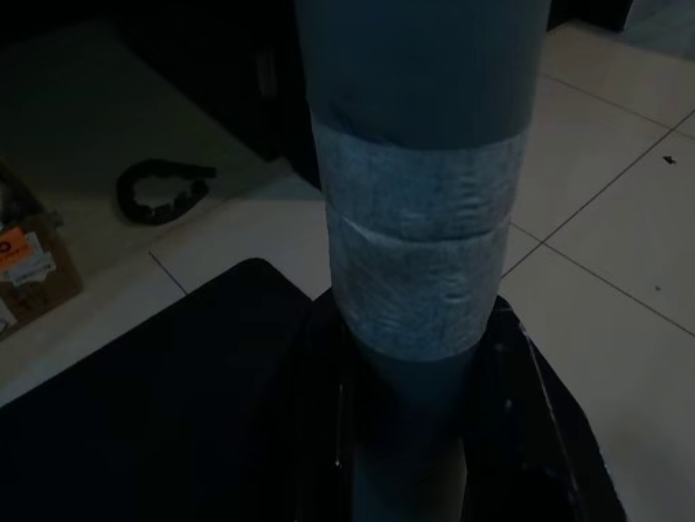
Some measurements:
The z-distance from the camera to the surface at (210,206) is 117 cm.
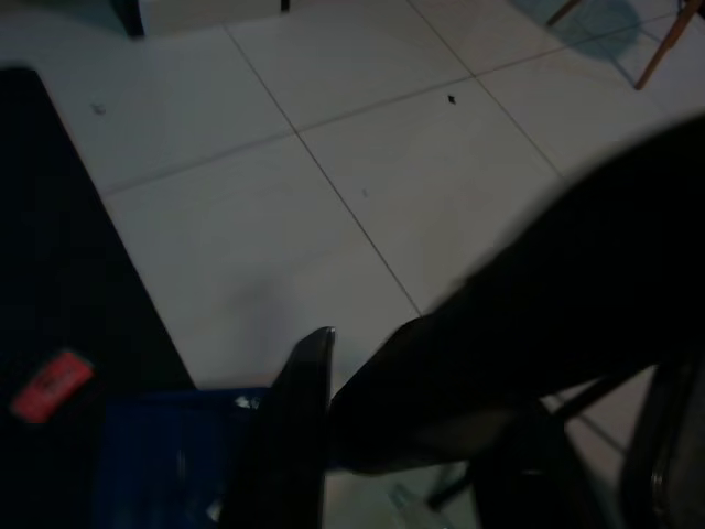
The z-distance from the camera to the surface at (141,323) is 76 cm.
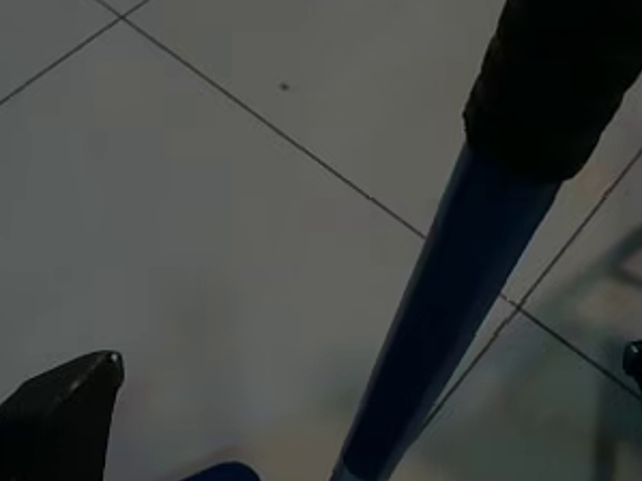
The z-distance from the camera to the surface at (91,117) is 94 cm.
